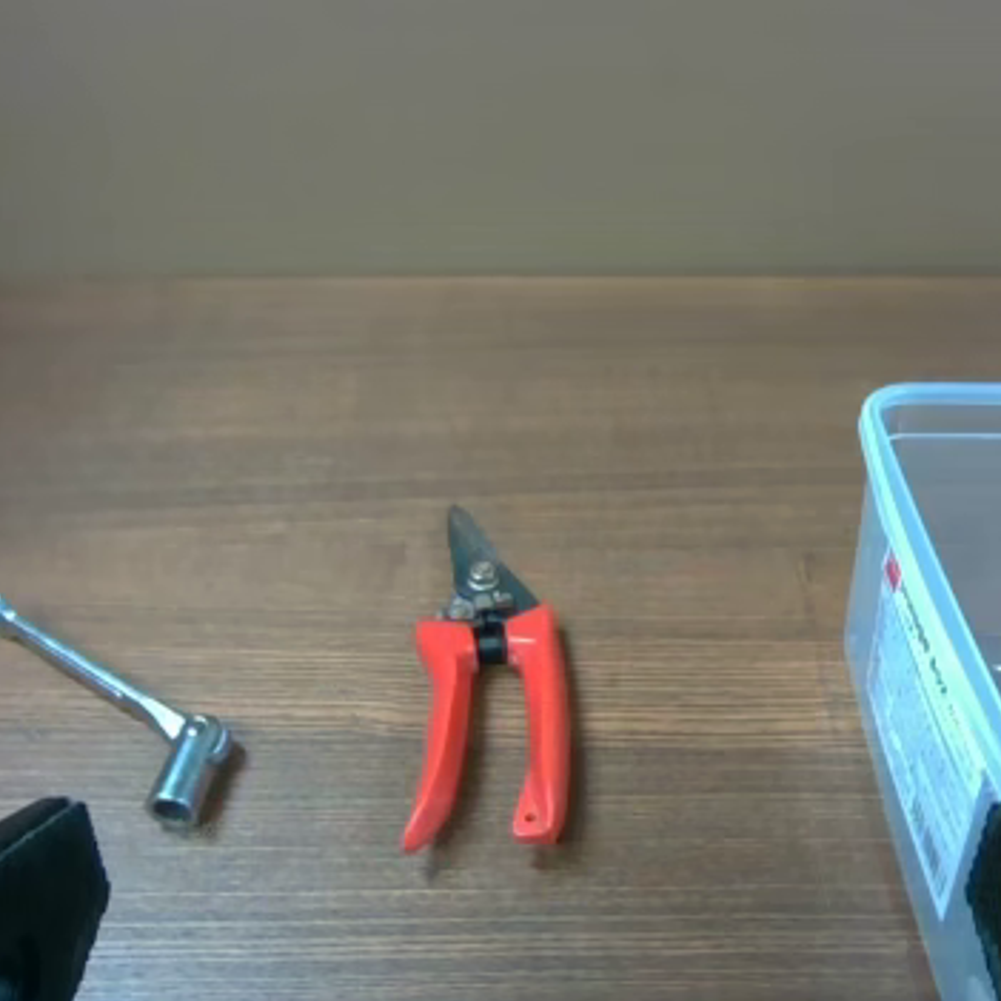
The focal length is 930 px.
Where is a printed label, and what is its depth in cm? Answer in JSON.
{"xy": [925, 731], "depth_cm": 21.4}
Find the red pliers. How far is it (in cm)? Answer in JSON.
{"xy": [494, 628], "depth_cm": 33.8}
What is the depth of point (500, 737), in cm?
31.0
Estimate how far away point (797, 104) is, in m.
0.550
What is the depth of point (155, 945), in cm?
25.4
